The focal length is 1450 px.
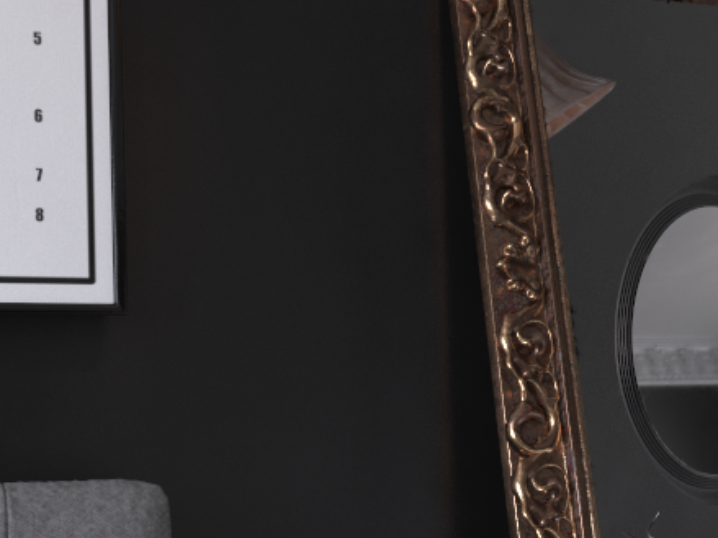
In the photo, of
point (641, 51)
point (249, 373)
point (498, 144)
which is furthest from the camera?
point (641, 51)

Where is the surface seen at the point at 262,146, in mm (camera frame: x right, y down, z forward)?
(-140, -178, 2099)

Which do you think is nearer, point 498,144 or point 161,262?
point 161,262

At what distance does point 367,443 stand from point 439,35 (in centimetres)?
65

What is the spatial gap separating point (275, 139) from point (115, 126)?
0.26 m

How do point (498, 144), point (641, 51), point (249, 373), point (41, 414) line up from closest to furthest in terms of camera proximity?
point (41, 414) → point (249, 373) → point (498, 144) → point (641, 51)

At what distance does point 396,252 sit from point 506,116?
0.27m

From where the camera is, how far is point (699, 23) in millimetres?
2410

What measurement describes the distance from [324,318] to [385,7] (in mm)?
500

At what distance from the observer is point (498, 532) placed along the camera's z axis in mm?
2140

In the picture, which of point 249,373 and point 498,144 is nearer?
point 249,373

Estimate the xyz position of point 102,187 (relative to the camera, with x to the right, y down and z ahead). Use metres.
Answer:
(-0.35, -0.11, 1.94)

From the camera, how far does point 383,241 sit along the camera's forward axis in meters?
2.15

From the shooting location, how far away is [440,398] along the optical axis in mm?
2142

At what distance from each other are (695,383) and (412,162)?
0.54 metres

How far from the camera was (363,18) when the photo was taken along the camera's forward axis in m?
2.20

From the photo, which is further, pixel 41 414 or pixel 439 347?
pixel 439 347

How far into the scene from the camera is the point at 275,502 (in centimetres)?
201

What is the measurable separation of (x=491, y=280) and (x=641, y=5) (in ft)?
1.91

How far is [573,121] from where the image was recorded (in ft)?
7.40

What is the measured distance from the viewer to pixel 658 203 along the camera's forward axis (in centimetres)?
228

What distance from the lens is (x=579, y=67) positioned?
2288mm

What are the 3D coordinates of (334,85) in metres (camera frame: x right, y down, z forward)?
(-0.04, -0.27, 2.16)
